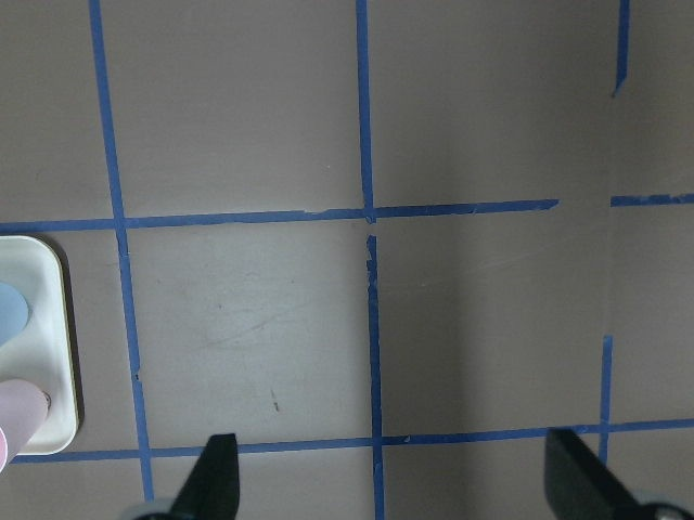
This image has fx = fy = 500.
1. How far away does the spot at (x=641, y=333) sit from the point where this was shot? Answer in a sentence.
From the viewpoint of this photo, the spot at (x=641, y=333) is 51.7 centimetres away.
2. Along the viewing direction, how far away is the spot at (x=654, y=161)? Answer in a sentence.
From the viewpoint of this photo, the spot at (x=654, y=161) is 49.0 centimetres away.
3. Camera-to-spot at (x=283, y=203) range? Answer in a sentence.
The spot at (x=283, y=203) lies at roughly 48.3 centimetres from the camera.
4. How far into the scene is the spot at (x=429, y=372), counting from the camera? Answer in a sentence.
From the lens, the spot at (x=429, y=372) is about 51.5 centimetres away.
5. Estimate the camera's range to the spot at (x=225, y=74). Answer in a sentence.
From the lens, the spot at (x=225, y=74) is about 46.3 centimetres away.
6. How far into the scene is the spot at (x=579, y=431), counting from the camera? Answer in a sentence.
The spot at (x=579, y=431) is at a depth of 53.2 centimetres.
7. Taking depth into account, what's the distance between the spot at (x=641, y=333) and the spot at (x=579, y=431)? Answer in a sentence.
A straight line from the spot at (x=641, y=333) to the spot at (x=579, y=431) would be 12.2 centimetres long.
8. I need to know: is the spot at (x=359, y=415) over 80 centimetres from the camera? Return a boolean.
false
